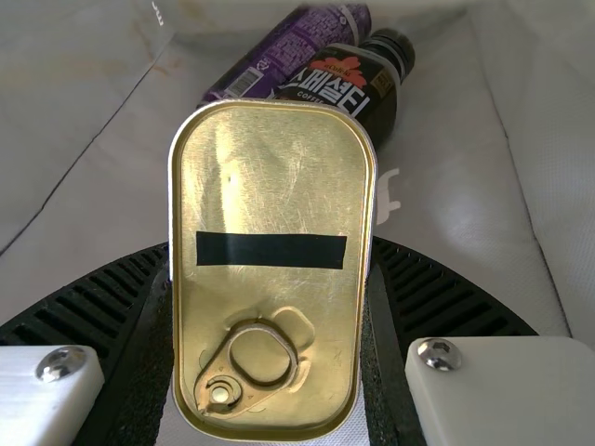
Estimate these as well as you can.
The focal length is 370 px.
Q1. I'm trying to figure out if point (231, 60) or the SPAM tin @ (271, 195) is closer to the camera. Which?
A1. The SPAM tin @ (271, 195).

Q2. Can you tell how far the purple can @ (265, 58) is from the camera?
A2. 9.9 inches.

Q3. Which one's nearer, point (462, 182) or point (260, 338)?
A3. Point (260, 338).

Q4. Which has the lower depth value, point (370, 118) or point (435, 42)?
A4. Point (370, 118).

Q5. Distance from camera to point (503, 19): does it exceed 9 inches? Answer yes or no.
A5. Yes.

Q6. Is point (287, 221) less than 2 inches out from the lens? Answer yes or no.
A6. No.

